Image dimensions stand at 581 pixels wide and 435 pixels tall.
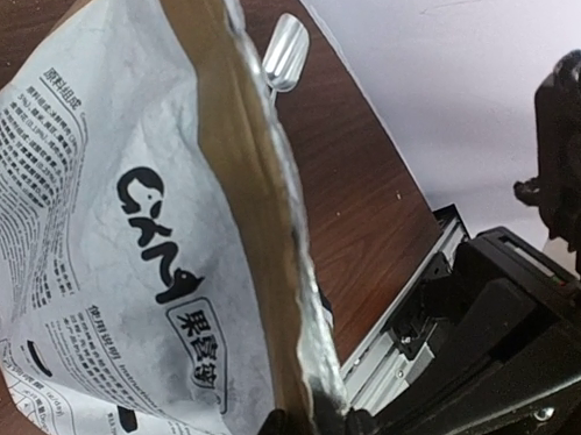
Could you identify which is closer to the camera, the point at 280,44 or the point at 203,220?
the point at 203,220

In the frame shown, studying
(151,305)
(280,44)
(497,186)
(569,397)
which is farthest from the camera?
(497,186)

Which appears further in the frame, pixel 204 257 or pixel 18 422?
pixel 18 422

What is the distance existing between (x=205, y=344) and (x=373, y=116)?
1.883 ft

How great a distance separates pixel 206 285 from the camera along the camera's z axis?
0.354 feet

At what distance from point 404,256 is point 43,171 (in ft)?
1.664

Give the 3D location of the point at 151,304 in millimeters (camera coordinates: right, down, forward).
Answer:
(-42, 26, 113)

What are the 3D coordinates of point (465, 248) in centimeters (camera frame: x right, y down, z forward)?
(6.3, 1.1, 13.2)

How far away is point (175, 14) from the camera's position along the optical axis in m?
0.092

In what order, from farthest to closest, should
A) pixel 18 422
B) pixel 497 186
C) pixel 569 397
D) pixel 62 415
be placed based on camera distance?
pixel 497 186 → pixel 18 422 → pixel 62 415 → pixel 569 397

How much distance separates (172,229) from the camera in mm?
107

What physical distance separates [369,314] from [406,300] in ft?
0.255

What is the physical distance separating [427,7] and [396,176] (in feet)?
0.945

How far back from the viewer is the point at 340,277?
1.544 ft

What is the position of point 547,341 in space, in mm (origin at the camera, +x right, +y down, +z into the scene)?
(72, 35, 90)

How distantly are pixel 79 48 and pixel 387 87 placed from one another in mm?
624

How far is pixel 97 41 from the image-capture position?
0.359ft

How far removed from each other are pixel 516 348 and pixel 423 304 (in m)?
0.462

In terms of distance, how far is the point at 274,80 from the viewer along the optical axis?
0.464 metres

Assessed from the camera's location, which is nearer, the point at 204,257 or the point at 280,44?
the point at 204,257

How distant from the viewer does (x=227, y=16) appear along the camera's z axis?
0.082 m

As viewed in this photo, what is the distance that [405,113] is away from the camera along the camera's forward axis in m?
0.661

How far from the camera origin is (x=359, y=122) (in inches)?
23.40
